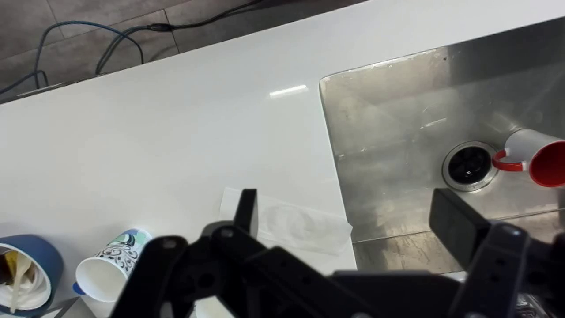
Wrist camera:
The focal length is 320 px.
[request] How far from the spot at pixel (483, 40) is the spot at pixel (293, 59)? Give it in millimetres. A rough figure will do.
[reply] 381mm.
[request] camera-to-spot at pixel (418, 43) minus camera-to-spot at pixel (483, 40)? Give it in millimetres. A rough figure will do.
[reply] -137mm.
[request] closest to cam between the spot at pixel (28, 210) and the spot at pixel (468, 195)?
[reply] The spot at pixel (28, 210).
